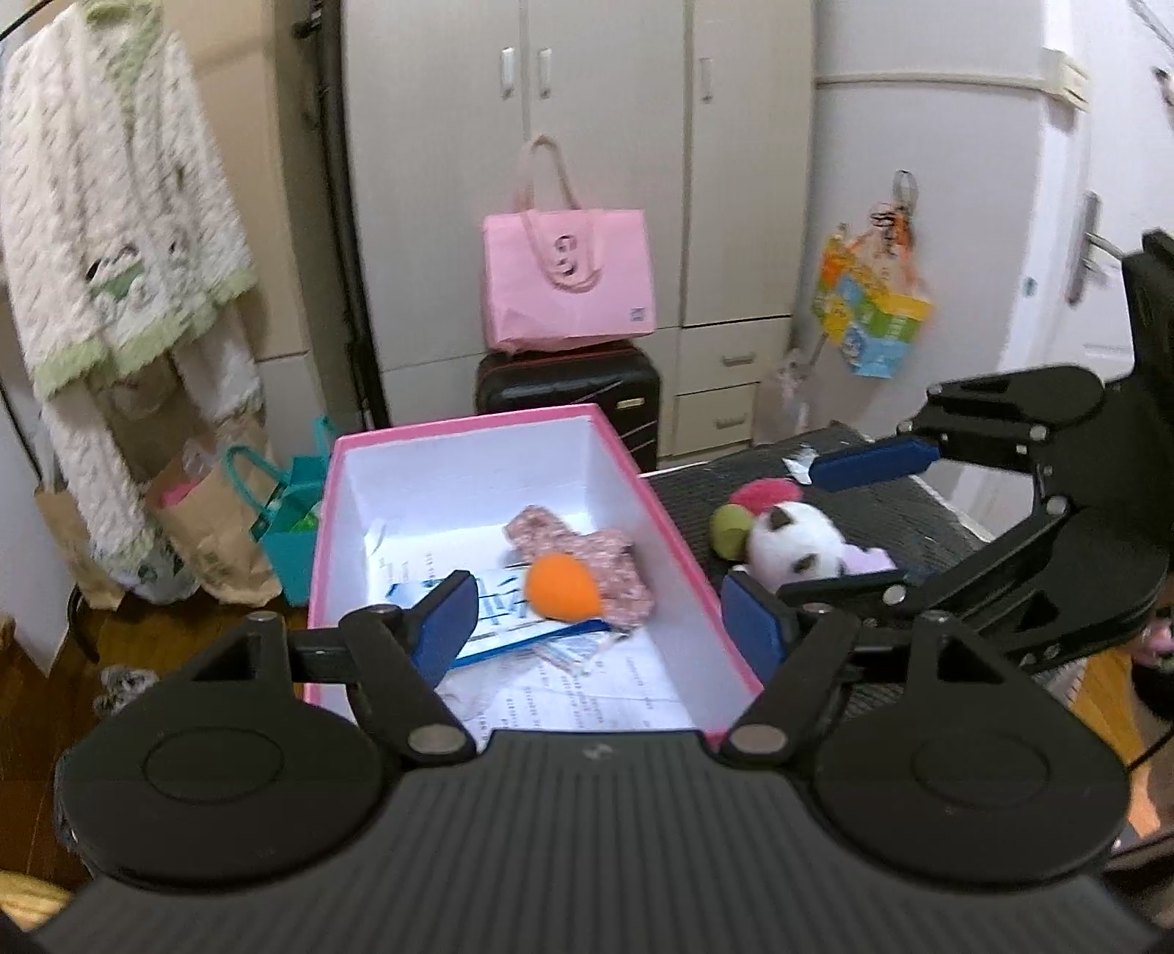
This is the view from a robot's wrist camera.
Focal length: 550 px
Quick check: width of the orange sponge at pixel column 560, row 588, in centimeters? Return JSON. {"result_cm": 4.2}
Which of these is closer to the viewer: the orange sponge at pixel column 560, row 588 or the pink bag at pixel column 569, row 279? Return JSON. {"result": "orange sponge"}
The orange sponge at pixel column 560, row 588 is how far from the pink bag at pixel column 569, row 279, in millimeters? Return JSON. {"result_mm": 788}
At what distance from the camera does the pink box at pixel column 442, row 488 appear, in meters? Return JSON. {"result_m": 0.429}
